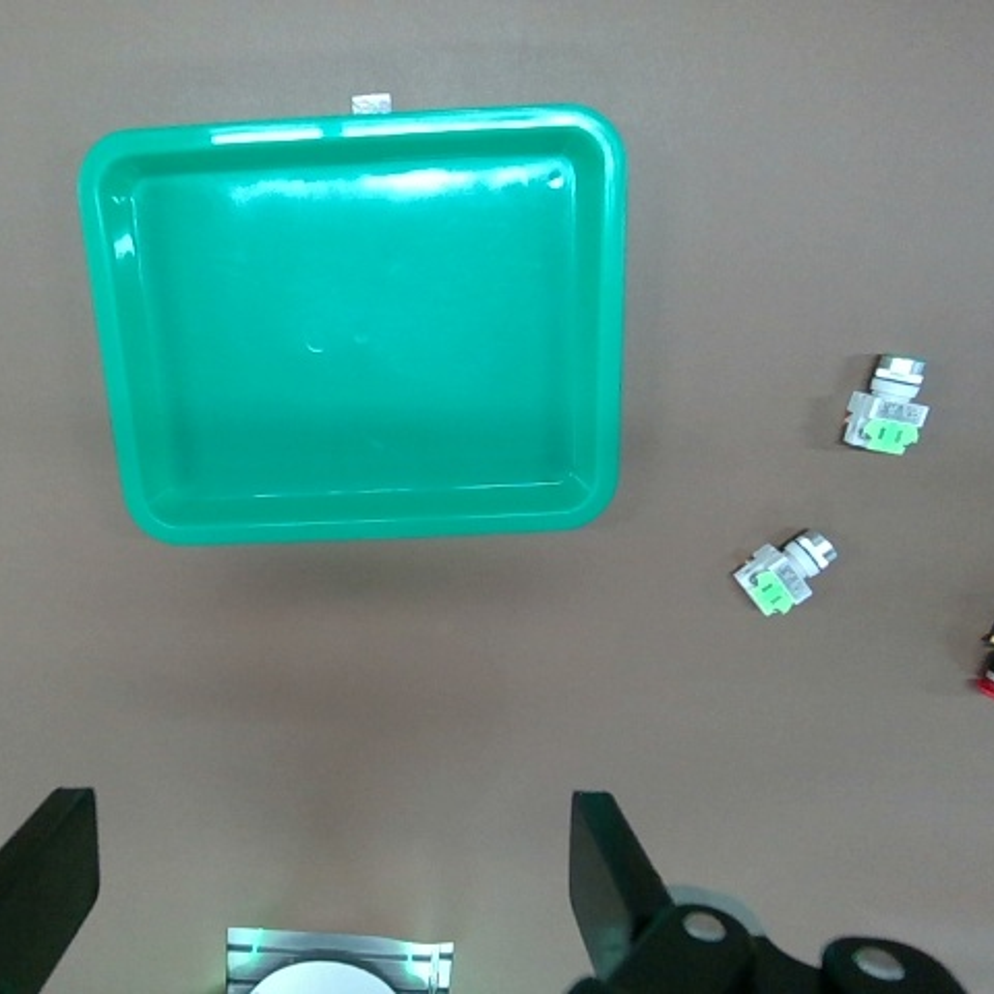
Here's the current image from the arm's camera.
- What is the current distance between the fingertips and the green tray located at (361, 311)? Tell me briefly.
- Looks like 41.3 centimetres.
